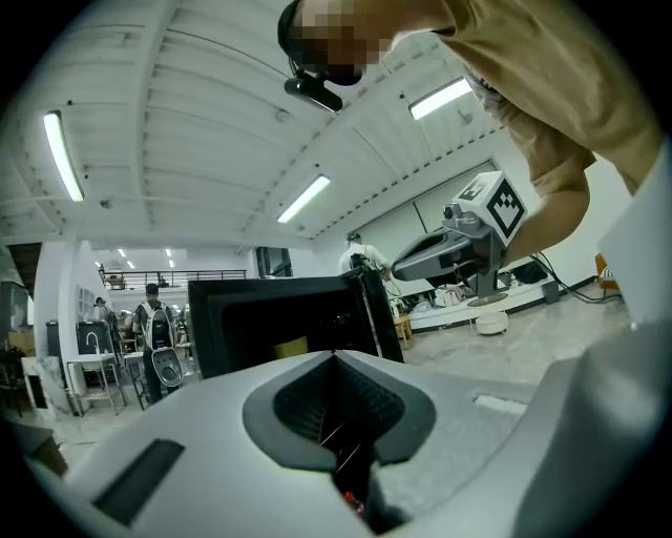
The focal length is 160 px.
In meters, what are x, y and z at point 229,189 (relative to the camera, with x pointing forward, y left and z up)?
(2.053, 1.686, 1.255)

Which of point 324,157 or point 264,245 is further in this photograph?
point 264,245

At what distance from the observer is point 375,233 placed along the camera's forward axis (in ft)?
12.20

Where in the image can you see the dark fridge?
(278, 322)

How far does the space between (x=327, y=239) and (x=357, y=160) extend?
7.816 ft

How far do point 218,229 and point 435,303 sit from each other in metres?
4.72

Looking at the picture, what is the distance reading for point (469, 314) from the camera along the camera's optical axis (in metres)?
2.36

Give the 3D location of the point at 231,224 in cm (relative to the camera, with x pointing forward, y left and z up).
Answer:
(287.3, 218.9, 94.2)

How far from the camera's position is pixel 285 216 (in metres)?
2.62

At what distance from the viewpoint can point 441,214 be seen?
9.235ft

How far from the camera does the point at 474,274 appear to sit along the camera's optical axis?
187 millimetres

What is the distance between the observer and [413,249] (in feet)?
0.74

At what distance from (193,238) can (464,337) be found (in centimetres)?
504.9

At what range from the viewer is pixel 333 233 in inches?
166.36

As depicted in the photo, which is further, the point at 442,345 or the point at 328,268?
the point at 328,268

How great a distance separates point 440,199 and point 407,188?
71.8 centimetres

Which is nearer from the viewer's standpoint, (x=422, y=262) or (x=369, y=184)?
(x=422, y=262)

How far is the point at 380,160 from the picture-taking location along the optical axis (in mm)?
2316
